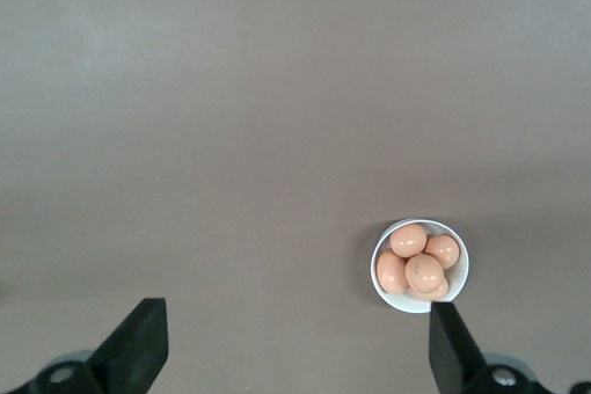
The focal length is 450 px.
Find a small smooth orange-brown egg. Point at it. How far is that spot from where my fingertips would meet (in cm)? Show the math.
Where the fingertips would meet: pixel (302, 311), depth ≈ 16.4 cm
Small smooth orange-brown egg: pixel (389, 267), depth ≈ 53.4 cm
Ahead = object depth − fingertip depth = 53.4 − 16.4 = 37.0 cm
Right of the fingertips ≈ 8.0 cm
Down from the fingertips ≈ 8.2 cm
Distance = √(ahead² + right² + down²) = √(37.0² + 8.0² + 8.2²) = 38.7 cm
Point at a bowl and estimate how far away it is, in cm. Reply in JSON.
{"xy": [457, 274], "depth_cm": 54.4}
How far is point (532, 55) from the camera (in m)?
0.549
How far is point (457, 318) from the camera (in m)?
0.134
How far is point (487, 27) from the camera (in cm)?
54.4
